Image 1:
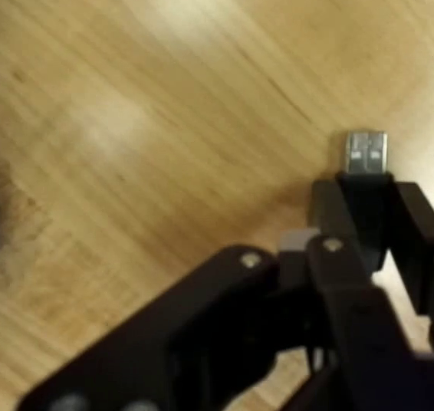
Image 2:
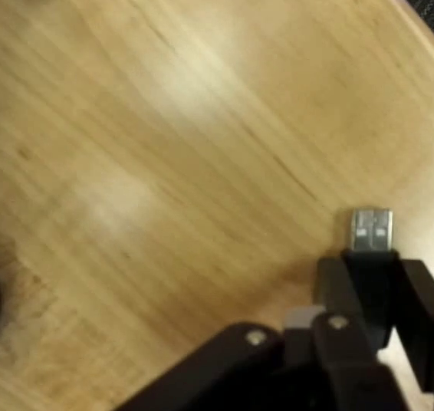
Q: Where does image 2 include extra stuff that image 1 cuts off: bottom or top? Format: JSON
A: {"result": "top"}
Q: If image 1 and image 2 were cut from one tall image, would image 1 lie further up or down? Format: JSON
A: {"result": "down"}
